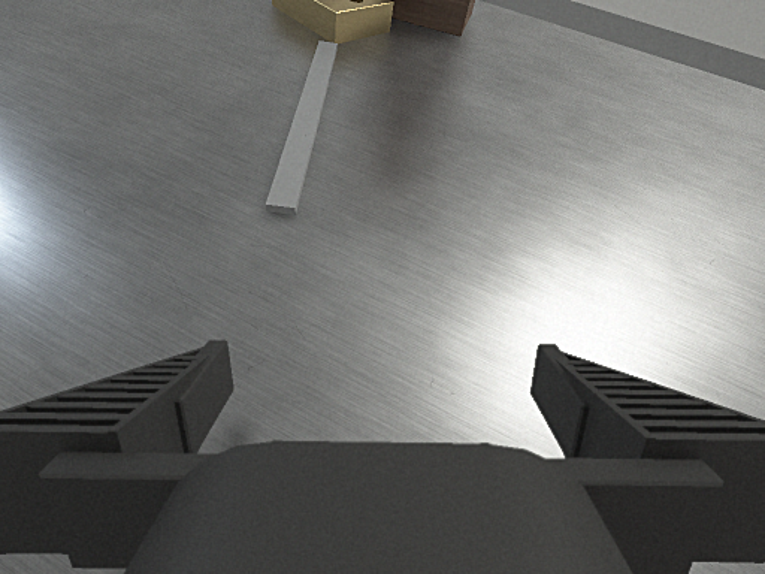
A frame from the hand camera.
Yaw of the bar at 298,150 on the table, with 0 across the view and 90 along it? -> 88°
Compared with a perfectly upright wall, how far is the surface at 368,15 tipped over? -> 1°
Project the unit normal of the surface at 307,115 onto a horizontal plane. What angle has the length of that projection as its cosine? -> 90°
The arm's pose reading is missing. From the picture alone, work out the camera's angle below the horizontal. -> 51°
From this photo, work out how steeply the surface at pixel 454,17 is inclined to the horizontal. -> 90°
